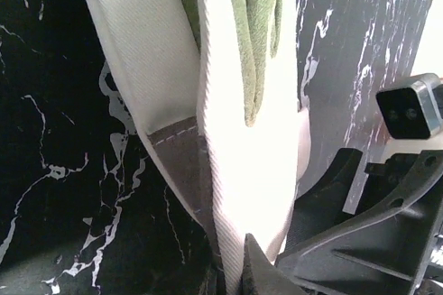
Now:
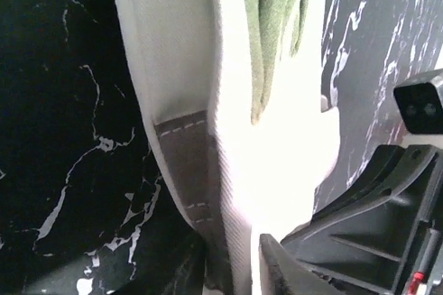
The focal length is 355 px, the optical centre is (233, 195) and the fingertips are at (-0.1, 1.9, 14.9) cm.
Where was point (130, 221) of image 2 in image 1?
[90, 245]
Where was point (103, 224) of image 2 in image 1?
[60, 250]
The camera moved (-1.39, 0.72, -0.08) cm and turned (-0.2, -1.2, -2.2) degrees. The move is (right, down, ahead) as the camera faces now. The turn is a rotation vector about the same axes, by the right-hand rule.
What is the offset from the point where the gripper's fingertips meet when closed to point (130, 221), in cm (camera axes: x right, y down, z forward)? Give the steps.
In image 1: (90, 245)
Lens distortion: small
Corrected for the turn = (90, 245) rotated by (0.2, 1.2, 2.2) degrees = (97, 238)
Shift in x = 97 - 130 = -33 px
Pixels from centre = 97 - 233 = -136 px
Depth = (focal length * move right - pixels from centre * move ahead) / shift = (355 * (-1.39) - (-136) * (-0.08)) / (-33) = (-493.45 - 10.88) / (-33) = -504.33 / (-33) = 15.3 cm
Right of the camera = (x - centre x) * depth / focal length = (130 - 233) * 15.3 / 355 = -4.4 cm
Down from the camera = (y - centre y) * depth / focal length = (221 - 195) * 15.3 / 355 = 1.1 cm
From the fingertips = (right, down, depth) - fingertips = (-4.4, 1.1, 15.3) - (-0.1, 1.9, 14.9) = (-4.3, -0.8, 0.4) cm
Between the fingers? maybe
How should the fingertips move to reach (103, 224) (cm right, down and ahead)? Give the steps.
In image 1: (60, 250)
Lens distortion: small
Corrected for the turn = (60, 250) rotated by (0.2, 1.2, 2.2) degrees = (67, 242)
Shift in x = 67 - 103 = -36 px
Pixels from centre = 67 - 233 = -166 px
Depth = (focal length * move right - pixels from centre * move ahead) / shift = (355 * (-1.39) - (-166) * (-0.08)) / (-36) = (-493.45 - 13.28) / (-36) = -506.73 / (-36) = 14.1 cm
Right of the camera = (x - centre x) * depth / focal length = (103 - 233) * 14.1 / 355 = -5.2 cm
Down from the camera = (y - centre y) * depth / focal length = (224 - 195) * 14.1 / 355 = 1.2 cm
From the fingertips = (right, down, depth) - fingertips = (-5.2, 1.2, 14.1) - (-0.1, 1.9, 14.9) = (-5.1, -0.7, -0.8) cm
Between the fingers? no
